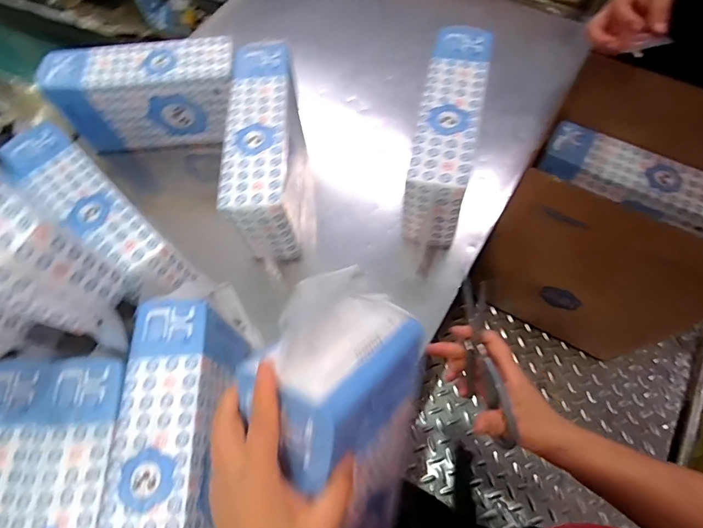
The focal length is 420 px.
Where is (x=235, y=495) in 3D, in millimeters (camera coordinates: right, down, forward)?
(-74, 148, 268)

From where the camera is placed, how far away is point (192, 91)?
69.9 centimetres

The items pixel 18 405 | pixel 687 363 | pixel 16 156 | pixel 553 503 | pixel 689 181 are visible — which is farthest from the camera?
pixel 687 363

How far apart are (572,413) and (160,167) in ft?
3.284

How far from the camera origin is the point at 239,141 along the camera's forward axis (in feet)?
2.020

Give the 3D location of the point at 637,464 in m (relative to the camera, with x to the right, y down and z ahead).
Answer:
(0.257, 0.179, 0.376)

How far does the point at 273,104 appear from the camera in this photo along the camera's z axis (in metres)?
0.646

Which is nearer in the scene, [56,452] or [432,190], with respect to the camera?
[56,452]

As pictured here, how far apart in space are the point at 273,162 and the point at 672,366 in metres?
0.948

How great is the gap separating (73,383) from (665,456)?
104.5cm

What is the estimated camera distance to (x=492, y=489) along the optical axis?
81.7cm

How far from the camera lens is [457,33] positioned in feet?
2.253

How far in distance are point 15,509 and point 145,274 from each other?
0.273 m

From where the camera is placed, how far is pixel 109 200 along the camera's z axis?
0.578 metres

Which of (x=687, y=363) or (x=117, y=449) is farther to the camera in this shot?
(x=687, y=363)

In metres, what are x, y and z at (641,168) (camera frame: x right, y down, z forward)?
(0.514, -0.170, 0.743)

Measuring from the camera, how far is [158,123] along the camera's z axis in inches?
29.94

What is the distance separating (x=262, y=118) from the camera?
0.635 m

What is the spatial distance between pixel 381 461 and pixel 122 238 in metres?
0.435

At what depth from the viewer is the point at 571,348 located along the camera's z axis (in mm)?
926

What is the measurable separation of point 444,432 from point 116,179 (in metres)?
0.851

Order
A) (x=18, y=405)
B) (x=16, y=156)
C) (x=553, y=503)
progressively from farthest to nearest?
(x=553, y=503) > (x=16, y=156) > (x=18, y=405)
